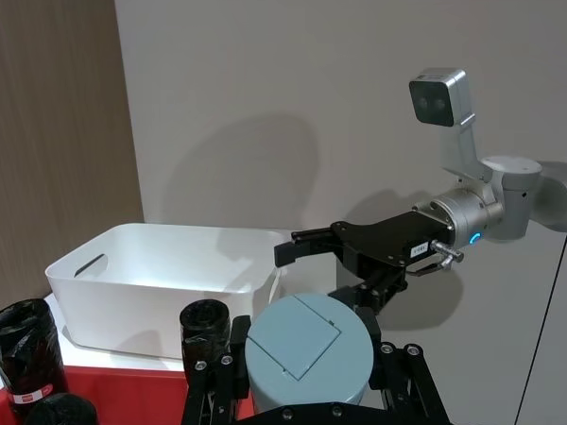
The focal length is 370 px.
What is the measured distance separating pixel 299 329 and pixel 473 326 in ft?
3.169

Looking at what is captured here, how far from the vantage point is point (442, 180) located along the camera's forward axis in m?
0.845

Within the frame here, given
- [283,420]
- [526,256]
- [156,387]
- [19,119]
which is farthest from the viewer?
[526,256]

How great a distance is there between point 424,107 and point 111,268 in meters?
0.542

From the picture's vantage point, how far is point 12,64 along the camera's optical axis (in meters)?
0.555

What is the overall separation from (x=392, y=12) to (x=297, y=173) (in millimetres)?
391

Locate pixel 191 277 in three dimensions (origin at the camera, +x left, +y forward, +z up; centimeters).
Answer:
(16.3, 66.2, -11.4)

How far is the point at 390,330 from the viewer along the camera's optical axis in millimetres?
989

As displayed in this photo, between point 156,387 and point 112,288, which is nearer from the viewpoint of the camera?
point 156,387

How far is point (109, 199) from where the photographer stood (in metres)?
0.818

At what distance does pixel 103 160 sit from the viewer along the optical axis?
78.8 centimetres

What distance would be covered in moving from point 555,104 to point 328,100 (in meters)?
0.476

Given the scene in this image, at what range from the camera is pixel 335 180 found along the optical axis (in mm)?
870

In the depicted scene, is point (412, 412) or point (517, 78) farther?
point (517, 78)

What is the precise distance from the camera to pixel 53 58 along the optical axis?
63.2cm

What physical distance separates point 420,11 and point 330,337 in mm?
783

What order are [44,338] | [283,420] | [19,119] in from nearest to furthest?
[283,420], [44,338], [19,119]

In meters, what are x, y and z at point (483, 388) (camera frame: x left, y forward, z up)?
(-0.547, 1.012, -0.483)

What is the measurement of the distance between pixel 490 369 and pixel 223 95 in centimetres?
98.7

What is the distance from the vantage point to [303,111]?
2.716 feet

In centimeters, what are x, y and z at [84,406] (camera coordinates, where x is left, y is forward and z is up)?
(11.9, 22.5, -11.6)

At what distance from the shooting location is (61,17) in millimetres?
646

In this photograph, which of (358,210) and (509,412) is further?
(509,412)
